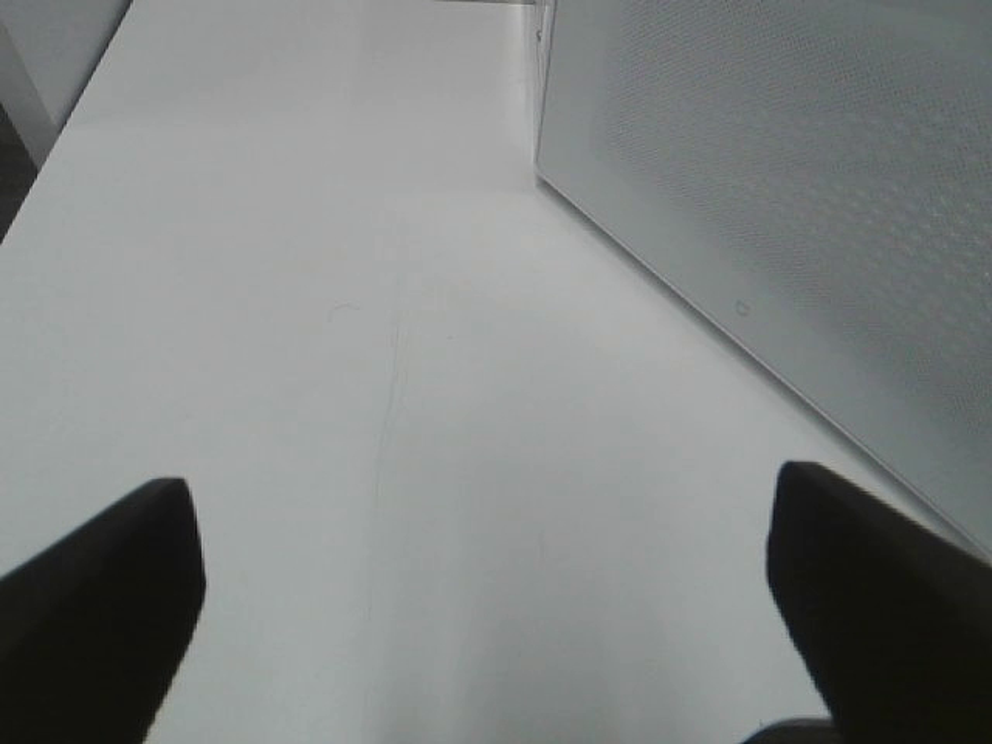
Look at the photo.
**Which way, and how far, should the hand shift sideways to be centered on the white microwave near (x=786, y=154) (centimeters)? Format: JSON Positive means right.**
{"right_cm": 13.8}

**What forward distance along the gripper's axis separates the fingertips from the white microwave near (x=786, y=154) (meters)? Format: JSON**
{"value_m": 0.256}

